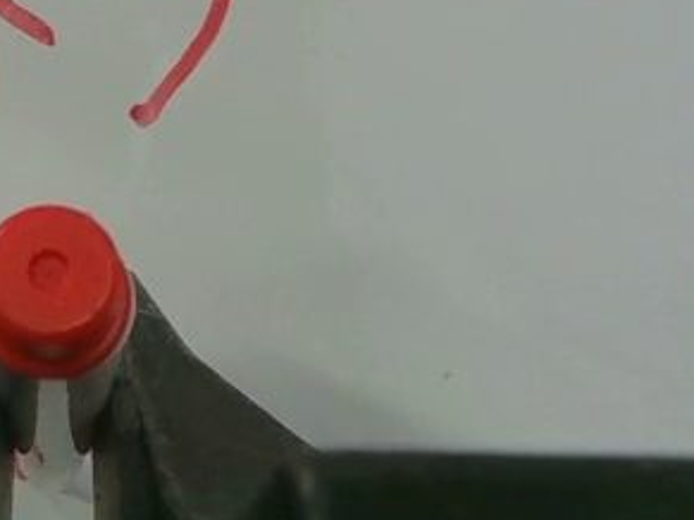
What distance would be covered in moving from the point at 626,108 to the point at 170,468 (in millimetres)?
118

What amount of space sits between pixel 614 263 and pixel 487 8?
45mm

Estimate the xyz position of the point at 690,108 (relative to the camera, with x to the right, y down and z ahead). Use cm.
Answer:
(5.1, -2.4, 17.5)

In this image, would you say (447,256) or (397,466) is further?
(447,256)

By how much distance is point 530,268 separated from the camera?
0.585 ft

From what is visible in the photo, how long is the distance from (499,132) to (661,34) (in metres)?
0.028

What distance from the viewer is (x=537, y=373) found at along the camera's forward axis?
0.183 metres

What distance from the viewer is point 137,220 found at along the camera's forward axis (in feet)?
0.551

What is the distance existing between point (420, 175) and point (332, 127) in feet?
0.052

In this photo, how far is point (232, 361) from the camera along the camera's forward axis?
6.94 inches

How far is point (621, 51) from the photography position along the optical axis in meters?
0.171

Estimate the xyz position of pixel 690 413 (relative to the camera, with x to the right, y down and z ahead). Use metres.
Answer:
(0.053, 0.024, 0.189)

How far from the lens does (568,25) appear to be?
16.9 centimetres

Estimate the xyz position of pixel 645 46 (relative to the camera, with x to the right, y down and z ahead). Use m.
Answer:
(0.044, -0.033, 0.171)

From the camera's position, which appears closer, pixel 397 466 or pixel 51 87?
pixel 397 466

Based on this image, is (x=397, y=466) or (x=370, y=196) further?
(x=370, y=196)

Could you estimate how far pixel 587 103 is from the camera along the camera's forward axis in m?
0.172

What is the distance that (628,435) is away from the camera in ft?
0.618

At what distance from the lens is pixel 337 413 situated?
0.181 meters

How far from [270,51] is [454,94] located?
0.096ft
